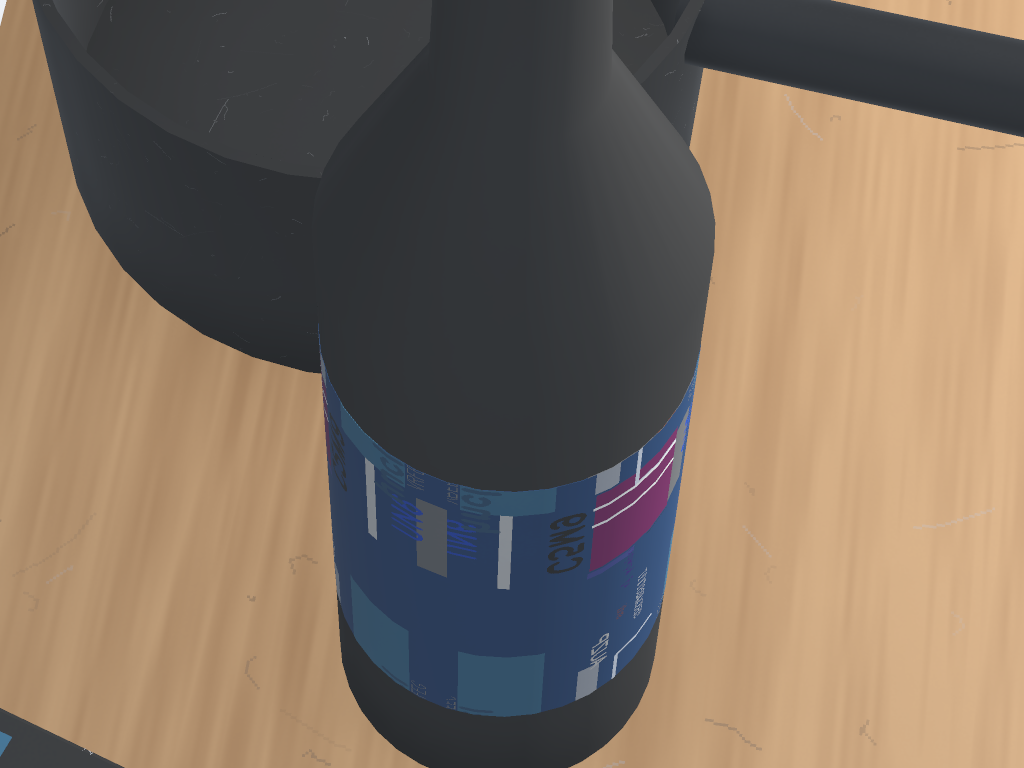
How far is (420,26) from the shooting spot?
0.826 meters

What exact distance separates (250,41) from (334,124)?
35 millimetres

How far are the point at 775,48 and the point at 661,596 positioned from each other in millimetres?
130

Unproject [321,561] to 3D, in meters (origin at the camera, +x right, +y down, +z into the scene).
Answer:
(-0.046, 0.043, 0.753)

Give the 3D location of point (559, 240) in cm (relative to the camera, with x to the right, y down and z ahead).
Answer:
(0.8, -2.5, 54.3)

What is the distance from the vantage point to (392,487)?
0.610m

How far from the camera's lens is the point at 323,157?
806 mm

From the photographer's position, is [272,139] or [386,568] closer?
[386,568]

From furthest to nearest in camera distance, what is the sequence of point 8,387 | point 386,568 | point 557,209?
point 8,387 > point 386,568 > point 557,209

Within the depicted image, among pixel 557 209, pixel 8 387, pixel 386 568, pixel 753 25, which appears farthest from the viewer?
pixel 8 387

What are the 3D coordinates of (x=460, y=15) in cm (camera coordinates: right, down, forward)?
(-0.8, -6.0, 50.6)

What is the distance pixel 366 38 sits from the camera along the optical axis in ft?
2.704

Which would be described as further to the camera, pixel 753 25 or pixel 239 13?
pixel 239 13

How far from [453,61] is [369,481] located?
125mm

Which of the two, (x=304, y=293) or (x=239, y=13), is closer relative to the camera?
(x=304, y=293)

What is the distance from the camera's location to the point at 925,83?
2.309 ft

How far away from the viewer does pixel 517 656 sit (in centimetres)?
66.3

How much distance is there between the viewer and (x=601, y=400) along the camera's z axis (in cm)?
57.1

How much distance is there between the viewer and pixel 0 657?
0.739 meters

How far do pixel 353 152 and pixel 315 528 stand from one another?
206mm

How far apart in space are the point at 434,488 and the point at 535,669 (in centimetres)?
8.4

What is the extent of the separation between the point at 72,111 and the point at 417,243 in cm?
21.8

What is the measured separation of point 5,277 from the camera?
2.594 feet
